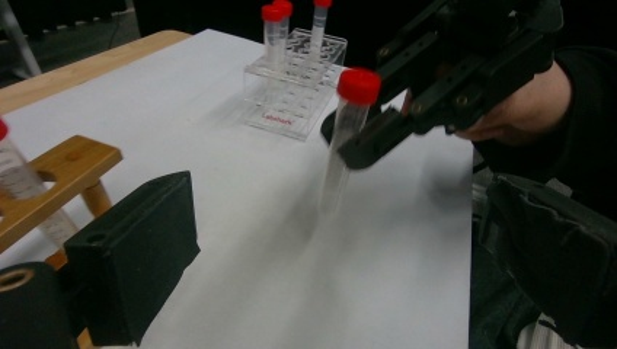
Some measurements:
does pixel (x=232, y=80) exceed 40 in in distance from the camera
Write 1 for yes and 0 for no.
0
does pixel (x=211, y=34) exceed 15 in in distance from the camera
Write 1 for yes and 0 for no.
1
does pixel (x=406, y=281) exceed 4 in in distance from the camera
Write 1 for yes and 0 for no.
1
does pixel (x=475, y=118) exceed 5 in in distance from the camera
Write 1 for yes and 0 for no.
1
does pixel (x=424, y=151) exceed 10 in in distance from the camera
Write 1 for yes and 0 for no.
1
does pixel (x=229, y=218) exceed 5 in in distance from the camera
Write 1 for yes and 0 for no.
1
